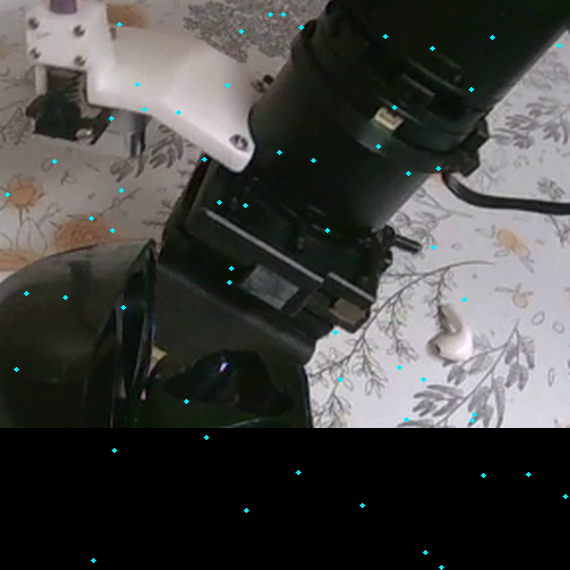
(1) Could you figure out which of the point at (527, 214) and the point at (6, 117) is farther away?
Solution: the point at (527, 214)
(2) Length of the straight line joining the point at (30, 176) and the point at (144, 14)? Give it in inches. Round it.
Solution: 6 inches
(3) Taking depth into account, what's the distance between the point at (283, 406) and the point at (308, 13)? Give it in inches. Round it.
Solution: 18 inches
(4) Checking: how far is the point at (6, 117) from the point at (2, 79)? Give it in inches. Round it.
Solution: 1 inch
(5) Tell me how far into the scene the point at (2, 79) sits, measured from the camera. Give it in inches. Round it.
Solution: 15 inches
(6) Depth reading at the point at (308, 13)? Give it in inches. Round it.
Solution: 21 inches
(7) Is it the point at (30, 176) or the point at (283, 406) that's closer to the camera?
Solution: the point at (283, 406)
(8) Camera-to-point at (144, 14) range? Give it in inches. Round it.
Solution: 18 inches
